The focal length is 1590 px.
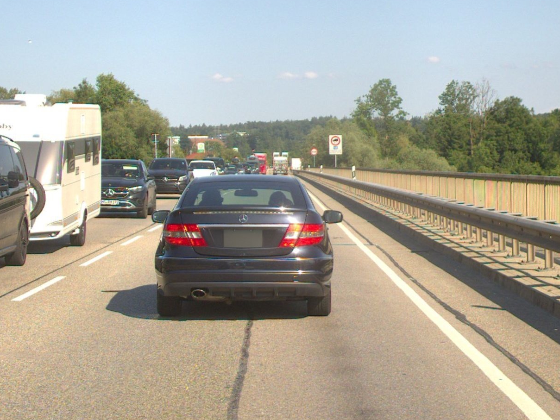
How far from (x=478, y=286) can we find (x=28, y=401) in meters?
9.22

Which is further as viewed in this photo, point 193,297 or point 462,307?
point 462,307

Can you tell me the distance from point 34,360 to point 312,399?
2.69 m

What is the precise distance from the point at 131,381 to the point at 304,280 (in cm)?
373

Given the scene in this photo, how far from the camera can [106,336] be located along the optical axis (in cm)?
1329

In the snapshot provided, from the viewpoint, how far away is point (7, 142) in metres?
21.7

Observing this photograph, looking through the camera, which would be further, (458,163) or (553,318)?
(458,163)

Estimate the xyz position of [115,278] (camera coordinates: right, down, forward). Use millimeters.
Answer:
(-2010, 831, 19466)

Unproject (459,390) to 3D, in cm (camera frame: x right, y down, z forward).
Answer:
(113, 113, 999)

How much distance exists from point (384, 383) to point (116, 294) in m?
7.31

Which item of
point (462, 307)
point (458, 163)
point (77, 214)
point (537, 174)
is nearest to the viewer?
point (462, 307)

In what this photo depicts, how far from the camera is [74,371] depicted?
11113 millimetres

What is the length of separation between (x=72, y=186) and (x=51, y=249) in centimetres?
113

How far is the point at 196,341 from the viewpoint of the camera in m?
13.0

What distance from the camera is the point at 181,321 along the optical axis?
1459 cm

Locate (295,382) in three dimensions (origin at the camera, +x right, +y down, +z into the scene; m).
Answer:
(0.10, 1.15, 10.65)

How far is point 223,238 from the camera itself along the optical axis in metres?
13.8

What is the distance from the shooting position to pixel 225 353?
12.1 m

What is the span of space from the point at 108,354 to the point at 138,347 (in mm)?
451

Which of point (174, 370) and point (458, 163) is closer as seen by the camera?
point (174, 370)

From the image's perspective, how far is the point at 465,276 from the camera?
64.4 feet

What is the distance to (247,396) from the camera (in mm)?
9859

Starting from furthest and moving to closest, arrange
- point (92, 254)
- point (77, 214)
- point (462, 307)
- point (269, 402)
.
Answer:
point (77, 214)
point (92, 254)
point (462, 307)
point (269, 402)
